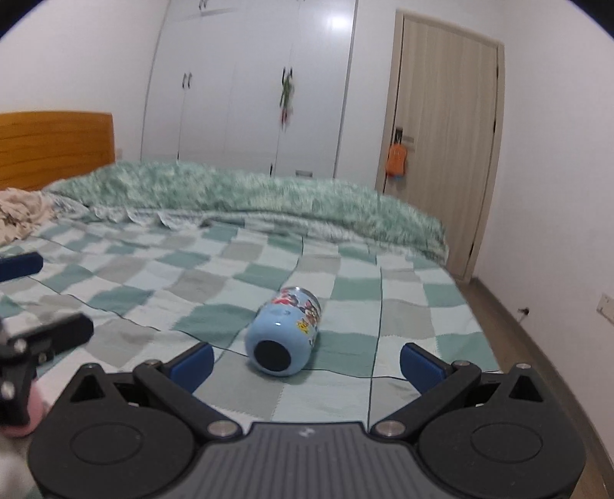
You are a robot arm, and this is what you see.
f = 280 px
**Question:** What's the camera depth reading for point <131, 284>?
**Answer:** Around 495 mm

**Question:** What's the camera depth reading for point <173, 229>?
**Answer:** Around 835 mm

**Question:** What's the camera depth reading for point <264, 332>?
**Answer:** Around 328 mm

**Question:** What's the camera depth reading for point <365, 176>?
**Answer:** Around 1980 mm

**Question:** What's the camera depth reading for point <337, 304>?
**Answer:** Around 527 mm

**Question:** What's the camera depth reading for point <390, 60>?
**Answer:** Around 1612 mm

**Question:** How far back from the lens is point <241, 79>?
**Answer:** Around 1811 mm

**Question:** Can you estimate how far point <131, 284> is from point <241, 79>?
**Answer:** Around 2056 mm

